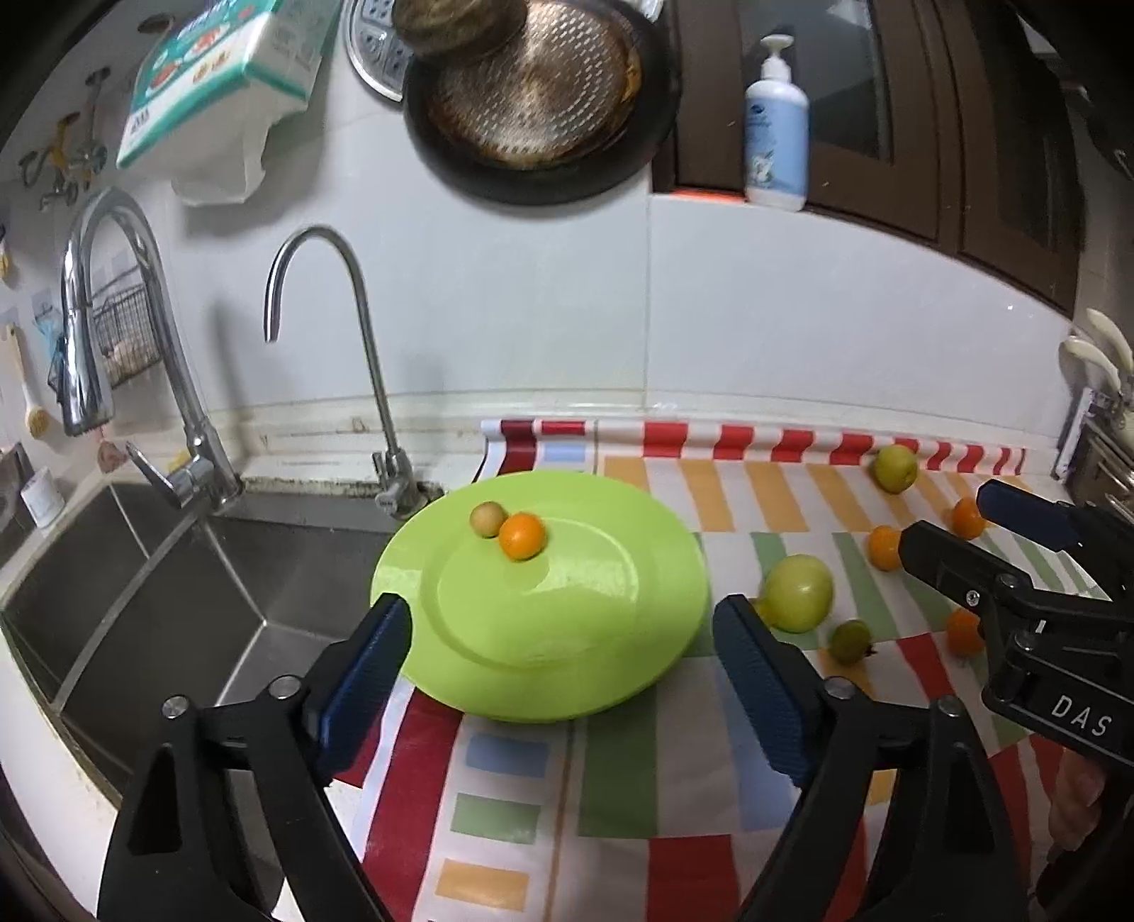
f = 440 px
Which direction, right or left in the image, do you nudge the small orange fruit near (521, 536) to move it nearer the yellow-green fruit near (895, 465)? right
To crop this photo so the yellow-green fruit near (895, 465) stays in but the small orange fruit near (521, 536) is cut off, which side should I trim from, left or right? left
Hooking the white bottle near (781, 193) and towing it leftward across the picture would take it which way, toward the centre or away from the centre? toward the centre
